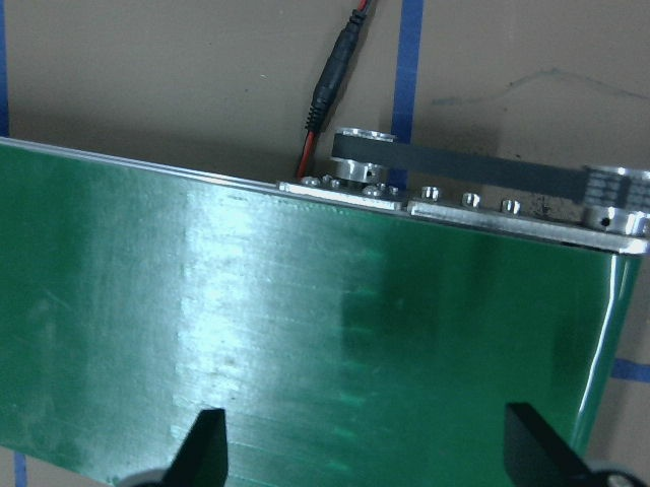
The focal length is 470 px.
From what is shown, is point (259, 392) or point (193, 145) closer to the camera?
point (259, 392)

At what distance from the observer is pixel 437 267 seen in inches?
6.62

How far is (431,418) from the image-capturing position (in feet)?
0.581

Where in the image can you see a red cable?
[308, 152]

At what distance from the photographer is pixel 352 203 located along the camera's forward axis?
176 millimetres

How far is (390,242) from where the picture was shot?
6.74 inches

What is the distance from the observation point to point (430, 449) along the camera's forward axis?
0.179m

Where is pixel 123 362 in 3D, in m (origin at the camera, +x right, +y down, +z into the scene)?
(-0.092, 0.055, 0.209)

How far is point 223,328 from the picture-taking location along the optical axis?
194 millimetres

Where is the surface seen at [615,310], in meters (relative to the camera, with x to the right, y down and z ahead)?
(0.095, 0.024, 0.156)

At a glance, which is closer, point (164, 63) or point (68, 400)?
point (68, 400)

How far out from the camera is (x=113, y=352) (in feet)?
0.686

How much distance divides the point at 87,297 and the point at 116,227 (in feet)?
0.119

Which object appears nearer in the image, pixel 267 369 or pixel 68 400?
pixel 267 369

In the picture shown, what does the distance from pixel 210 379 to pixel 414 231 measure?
0.107m

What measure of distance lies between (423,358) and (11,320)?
19.2 centimetres

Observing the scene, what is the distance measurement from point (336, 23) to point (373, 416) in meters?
0.184

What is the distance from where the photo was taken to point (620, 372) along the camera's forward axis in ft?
0.746
